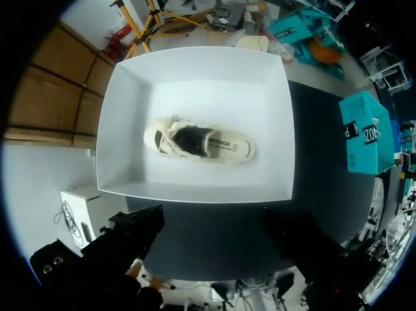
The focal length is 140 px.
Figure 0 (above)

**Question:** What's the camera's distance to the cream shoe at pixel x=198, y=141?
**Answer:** 0.269 metres

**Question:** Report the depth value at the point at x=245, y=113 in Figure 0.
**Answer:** 0.342 metres

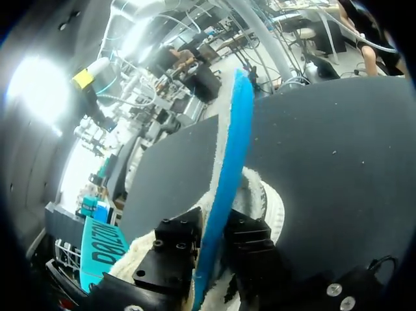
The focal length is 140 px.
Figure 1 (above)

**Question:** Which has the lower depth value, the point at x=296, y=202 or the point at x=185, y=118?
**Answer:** The point at x=296, y=202

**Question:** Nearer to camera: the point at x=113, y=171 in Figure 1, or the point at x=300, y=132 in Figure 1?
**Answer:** The point at x=300, y=132 in Figure 1

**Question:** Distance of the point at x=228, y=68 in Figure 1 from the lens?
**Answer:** 2.472 metres

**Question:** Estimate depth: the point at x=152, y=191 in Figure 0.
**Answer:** 0.251 metres

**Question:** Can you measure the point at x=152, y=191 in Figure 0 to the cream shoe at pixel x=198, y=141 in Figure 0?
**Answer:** 0.135 metres

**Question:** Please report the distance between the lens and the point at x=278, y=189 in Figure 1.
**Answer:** 0.136 metres

